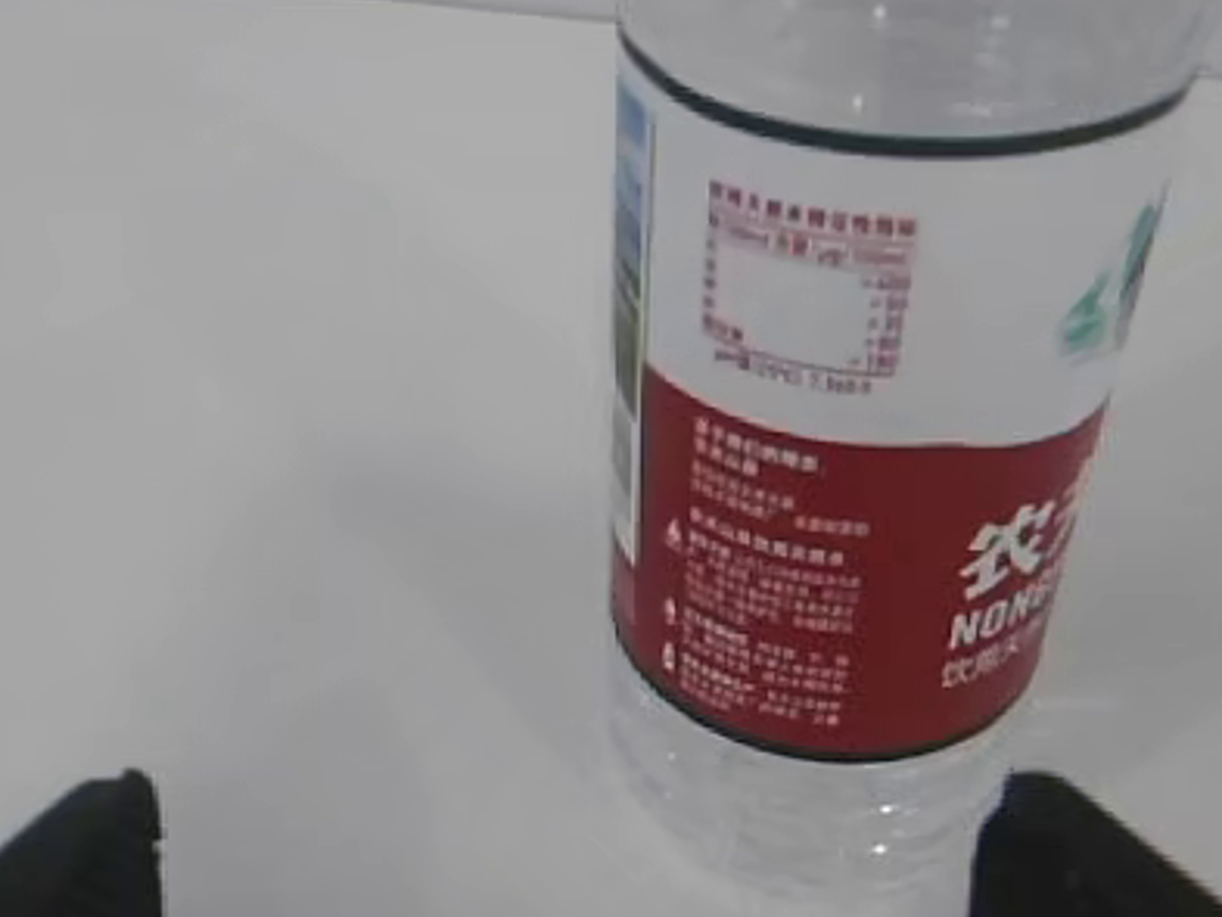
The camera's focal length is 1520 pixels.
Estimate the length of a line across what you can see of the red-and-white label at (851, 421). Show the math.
Actual span: about 5.7 cm
Edges: (617, 393), (1092, 450)
Apparent span = sqrt((1092 - 617)^2 + (450 - 393)^2) = 478 px
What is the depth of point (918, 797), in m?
0.21
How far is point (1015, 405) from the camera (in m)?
0.17
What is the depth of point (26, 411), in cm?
32.8
